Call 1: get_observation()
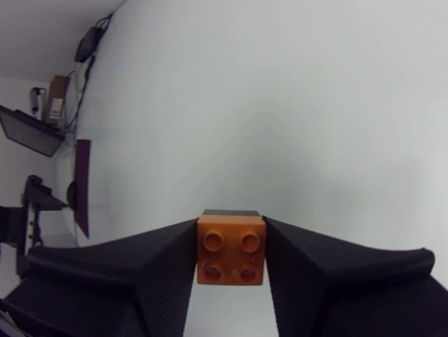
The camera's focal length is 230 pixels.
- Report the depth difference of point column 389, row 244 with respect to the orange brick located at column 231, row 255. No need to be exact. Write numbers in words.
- sixty-four millimetres
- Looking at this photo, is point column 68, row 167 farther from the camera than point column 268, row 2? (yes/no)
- yes
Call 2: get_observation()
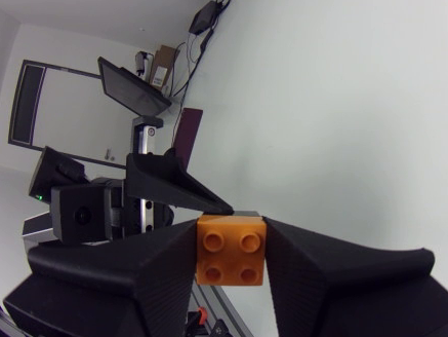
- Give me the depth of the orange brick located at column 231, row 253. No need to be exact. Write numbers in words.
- one hundred two millimetres
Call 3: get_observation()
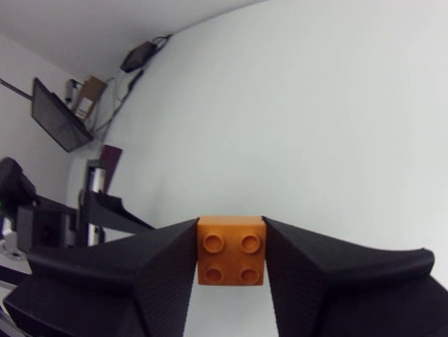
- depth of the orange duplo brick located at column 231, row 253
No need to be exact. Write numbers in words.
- one hundred two millimetres
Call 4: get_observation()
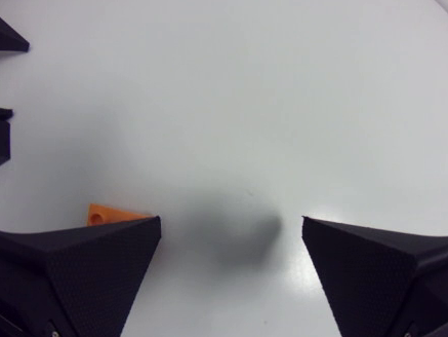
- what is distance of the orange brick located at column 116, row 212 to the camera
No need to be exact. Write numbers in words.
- one hundred twelve millimetres
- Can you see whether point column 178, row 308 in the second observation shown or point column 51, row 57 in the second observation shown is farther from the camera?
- point column 51, row 57 in the second observation shown
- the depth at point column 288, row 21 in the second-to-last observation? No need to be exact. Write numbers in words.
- four hundred thirty-six millimetres
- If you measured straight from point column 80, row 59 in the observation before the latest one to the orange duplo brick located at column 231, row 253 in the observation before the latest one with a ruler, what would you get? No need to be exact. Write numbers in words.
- two thousand sixty-four millimetres
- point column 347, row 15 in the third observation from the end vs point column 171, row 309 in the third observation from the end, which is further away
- point column 347, row 15 in the third observation from the end
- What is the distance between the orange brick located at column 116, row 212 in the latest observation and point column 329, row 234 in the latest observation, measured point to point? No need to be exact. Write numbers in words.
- one hundred two millimetres
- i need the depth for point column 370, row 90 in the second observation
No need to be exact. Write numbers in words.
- two hundred forty-two millimetres
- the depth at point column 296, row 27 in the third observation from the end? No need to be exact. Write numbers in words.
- three hundred ninety-one millimetres
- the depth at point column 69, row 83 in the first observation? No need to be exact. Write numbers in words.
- one thousand two hundred thirty-three millimetres
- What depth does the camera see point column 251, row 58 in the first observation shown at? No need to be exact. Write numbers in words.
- two hundred seventy-two millimetres
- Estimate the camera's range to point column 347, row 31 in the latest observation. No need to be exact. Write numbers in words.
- one hundred sixty-five millimetres
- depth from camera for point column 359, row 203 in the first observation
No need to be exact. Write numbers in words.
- one hundred eighty-seven millimetres
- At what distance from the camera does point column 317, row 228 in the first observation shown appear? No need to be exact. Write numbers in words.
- two hundred fourteen millimetres
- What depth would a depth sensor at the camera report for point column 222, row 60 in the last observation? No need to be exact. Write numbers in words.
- one hundred forty-six millimetres
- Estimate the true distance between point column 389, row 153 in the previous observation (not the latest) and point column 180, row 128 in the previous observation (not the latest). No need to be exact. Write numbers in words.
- four hundred thirty-eight millimetres
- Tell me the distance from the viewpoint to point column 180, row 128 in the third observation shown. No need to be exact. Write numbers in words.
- five hundred forty-one millimetres
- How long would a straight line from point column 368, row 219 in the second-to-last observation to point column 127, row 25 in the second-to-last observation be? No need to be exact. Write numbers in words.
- one thousand one hundred seventy-four millimetres
